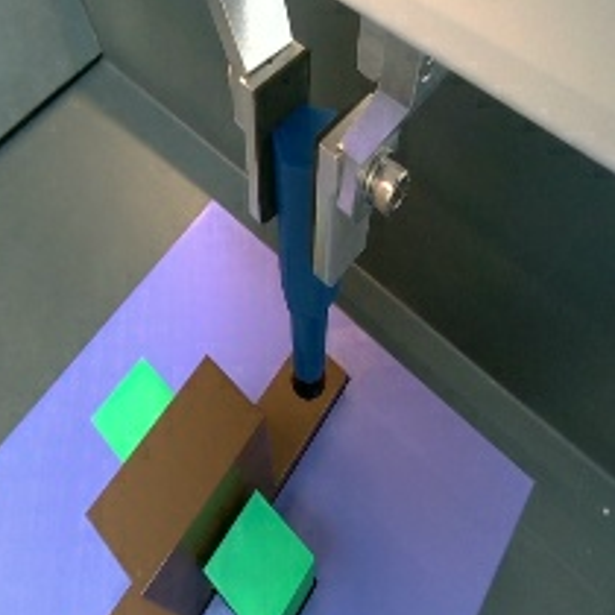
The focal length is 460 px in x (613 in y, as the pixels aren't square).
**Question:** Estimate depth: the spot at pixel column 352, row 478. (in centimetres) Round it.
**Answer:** 24 centimetres.

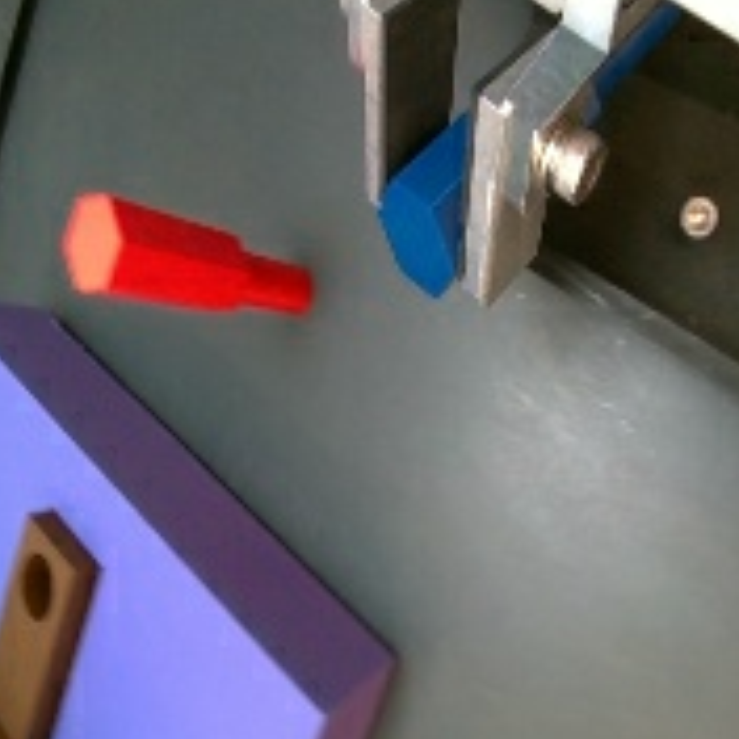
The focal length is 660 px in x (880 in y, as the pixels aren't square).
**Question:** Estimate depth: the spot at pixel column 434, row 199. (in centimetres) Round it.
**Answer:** 14 centimetres.

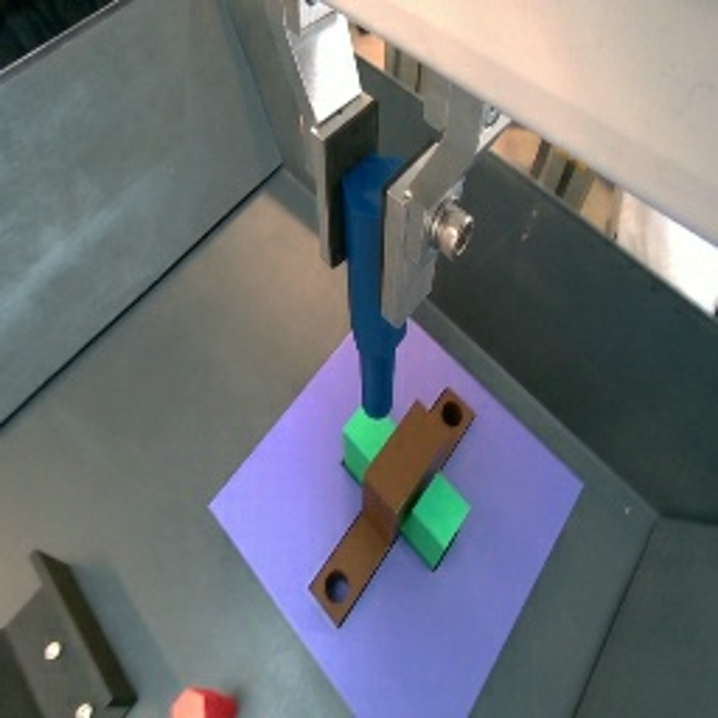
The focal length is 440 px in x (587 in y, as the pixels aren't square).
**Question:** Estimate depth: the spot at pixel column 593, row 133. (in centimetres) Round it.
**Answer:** 6 centimetres.

